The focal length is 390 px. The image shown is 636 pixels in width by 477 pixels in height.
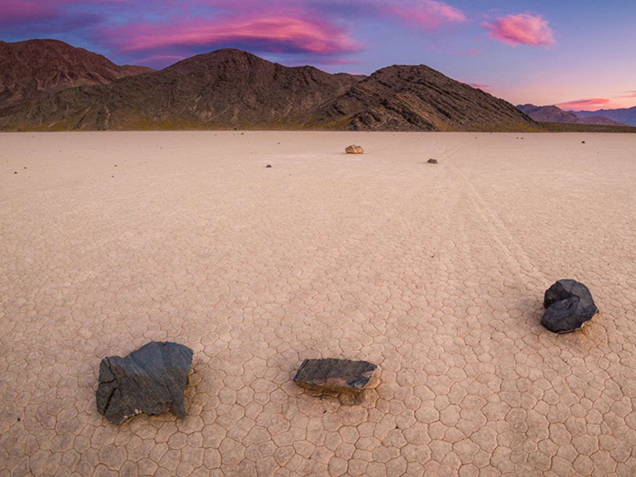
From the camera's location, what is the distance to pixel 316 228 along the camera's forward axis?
34.4 ft

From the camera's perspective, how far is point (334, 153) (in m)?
31.0

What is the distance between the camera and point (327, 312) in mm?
6321

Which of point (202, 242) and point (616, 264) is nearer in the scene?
point (616, 264)

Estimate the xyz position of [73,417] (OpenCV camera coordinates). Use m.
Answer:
(-2.71, 1.99, 4.58)

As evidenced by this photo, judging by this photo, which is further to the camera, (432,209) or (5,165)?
(5,165)

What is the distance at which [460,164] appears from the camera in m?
22.8

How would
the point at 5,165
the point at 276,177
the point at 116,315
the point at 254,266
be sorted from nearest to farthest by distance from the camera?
the point at 116,315 < the point at 254,266 < the point at 276,177 < the point at 5,165

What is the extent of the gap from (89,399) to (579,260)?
880 cm

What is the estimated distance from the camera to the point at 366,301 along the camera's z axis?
6.60 metres

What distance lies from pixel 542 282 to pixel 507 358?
8.82ft

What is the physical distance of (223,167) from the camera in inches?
906

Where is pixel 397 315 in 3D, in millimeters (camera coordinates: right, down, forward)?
(1280, 1223, 6117)

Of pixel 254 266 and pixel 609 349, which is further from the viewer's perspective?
pixel 254 266

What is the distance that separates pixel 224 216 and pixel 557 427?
985 cm

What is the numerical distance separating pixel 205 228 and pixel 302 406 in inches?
281

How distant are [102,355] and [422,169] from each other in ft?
60.0

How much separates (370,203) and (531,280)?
6.62 m

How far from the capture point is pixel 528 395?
4.35 meters

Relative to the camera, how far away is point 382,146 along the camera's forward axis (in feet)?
124

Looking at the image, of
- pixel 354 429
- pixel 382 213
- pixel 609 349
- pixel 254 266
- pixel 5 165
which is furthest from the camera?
pixel 5 165

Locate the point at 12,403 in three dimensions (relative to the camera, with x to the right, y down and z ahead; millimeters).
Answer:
(-3526, 1917, 4834)

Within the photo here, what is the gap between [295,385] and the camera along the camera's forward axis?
4778 mm
